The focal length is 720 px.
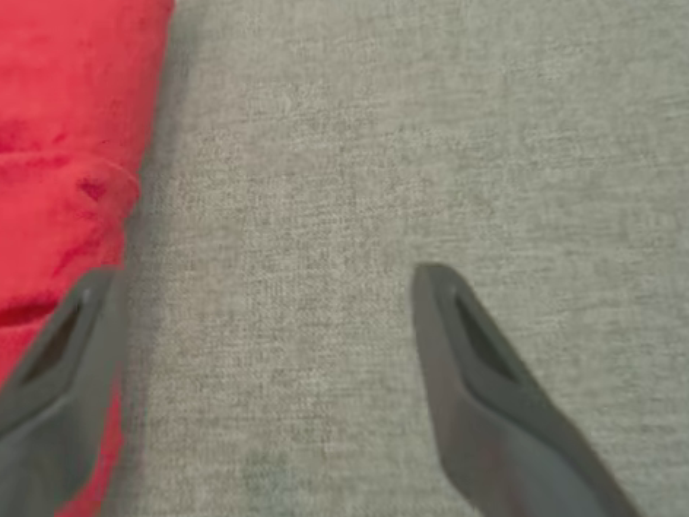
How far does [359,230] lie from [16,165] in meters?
0.08

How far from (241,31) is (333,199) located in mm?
68

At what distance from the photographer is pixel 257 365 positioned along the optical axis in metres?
0.16

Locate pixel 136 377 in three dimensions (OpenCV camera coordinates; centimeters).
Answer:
(-4.8, 2.8, 16.2)

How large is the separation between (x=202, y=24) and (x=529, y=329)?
0.429ft

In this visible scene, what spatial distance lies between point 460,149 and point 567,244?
0.03 metres

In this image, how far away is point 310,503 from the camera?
5.69 inches

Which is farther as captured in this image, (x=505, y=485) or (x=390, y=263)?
(x=390, y=263)

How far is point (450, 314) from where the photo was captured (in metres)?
0.10

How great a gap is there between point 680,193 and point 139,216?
12.5 cm

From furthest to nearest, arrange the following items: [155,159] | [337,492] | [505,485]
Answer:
[155,159] → [337,492] → [505,485]

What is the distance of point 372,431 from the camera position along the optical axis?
0.15 meters

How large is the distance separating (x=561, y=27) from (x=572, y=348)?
86 mm

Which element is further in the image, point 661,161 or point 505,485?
point 661,161

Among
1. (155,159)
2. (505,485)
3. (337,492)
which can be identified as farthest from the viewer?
(155,159)

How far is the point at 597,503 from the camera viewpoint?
74mm

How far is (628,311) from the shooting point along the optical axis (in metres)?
0.15

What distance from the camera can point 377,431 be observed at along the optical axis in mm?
148

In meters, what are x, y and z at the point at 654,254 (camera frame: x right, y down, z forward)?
(0.062, -0.001, 0.156)

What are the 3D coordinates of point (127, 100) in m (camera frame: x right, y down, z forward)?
(-0.051, -0.037, 0.165)

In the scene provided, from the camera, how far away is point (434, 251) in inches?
6.44

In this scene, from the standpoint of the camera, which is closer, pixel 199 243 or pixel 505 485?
pixel 505 485

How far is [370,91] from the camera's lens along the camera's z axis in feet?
0.62
